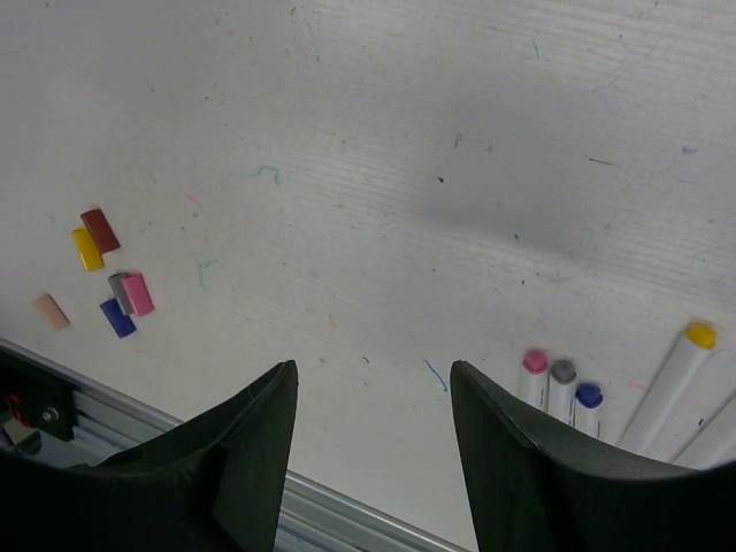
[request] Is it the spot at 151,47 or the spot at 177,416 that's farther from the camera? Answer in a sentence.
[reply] The spot at 177,416, it's more distant.
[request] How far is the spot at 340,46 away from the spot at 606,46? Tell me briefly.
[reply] Best guess: 11.7 cm.
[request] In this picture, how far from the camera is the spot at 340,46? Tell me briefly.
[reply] Approximately 21.5 cm.
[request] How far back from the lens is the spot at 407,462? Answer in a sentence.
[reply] It's about 30.6 cm away.
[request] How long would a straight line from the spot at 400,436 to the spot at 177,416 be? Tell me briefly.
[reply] 19.8 cm or so.
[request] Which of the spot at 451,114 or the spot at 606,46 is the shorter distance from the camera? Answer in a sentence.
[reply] I'd say the spot at 606,46.
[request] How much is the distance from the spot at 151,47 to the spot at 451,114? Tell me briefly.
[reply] Roughly 17.4 cm in a straight line.
